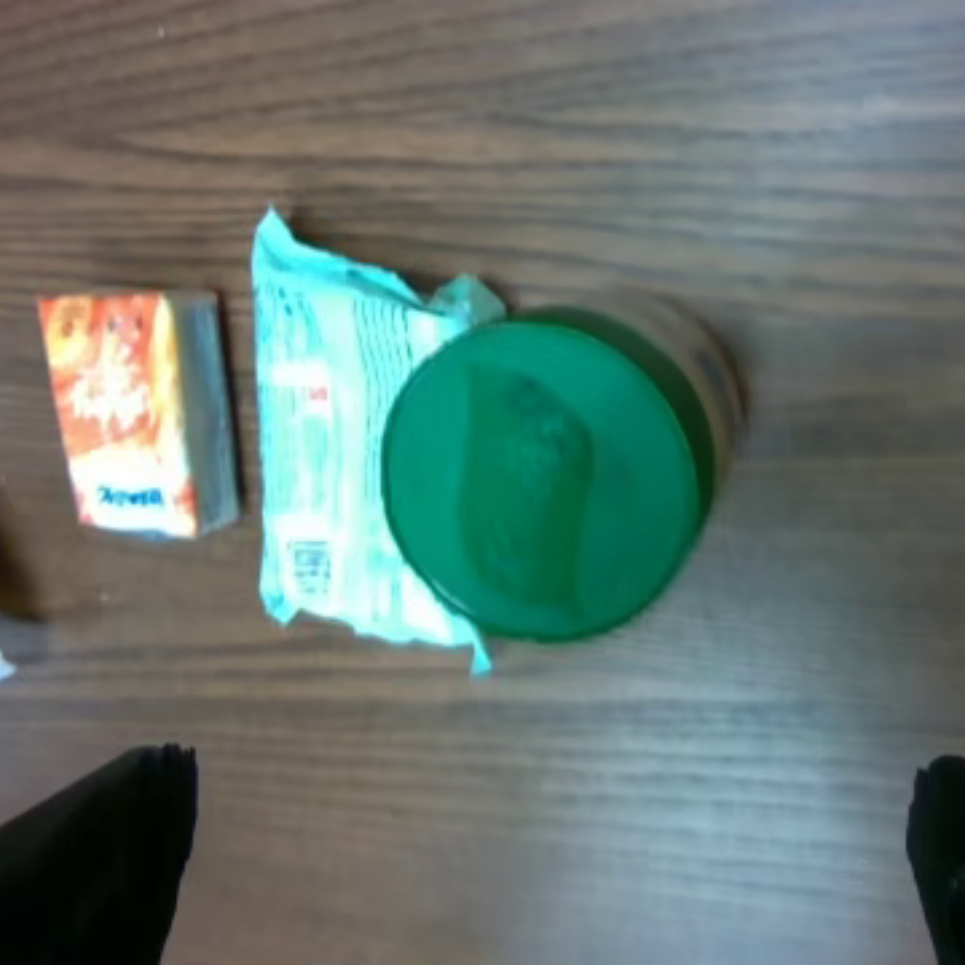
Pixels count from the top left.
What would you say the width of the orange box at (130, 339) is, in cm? Roughly 5.1 cm.
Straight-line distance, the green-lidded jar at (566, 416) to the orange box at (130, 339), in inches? Close to 6.3 in.
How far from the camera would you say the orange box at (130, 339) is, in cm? It's roughly 25.5 cm from the lens.
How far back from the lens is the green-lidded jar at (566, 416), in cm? Depth: 16.4 cm.
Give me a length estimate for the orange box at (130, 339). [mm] That's around 75 mm.
